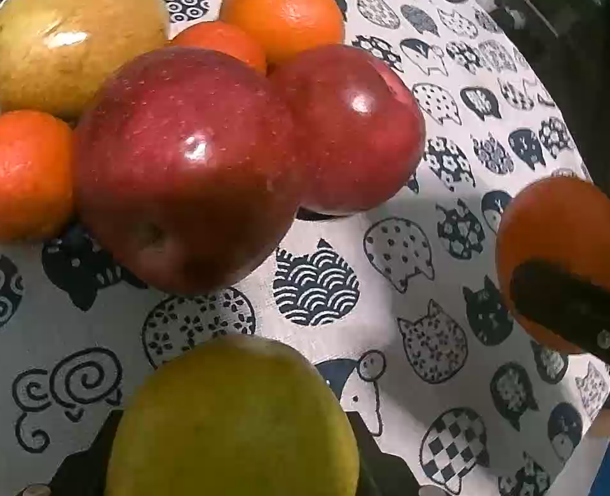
<question>Estimate depth: the mandarin @ [283, 11]. Tell me briefly.</question>
<answer>It's roughly 15.2 cm from the lens.</answer>
<question>Could you estimate how far the yellow-green round fruit @ [232, 475] is from the camera? Tell me briefly.</question>
<answer>It's 6.3 cm away.</answer>
<question>Is the camera closer to the spot at [222, 482] than to the spot at [267, 204]? Answer yes or no.</question>
<answer>Yes</answer>
<question>Which is nearer to us in this shot, the yellow-green mango @ [67, 43] or the spot at [468, 285]? Tell me briefly.</question>
<answer>The yellow-green mango @ [67, 43], by the look of it.</answer>
<question>From the camera, how far is the spot at [206, 226]? Tell me briefly.</question>
<answer>It's about 9.2 cm away.</answer>
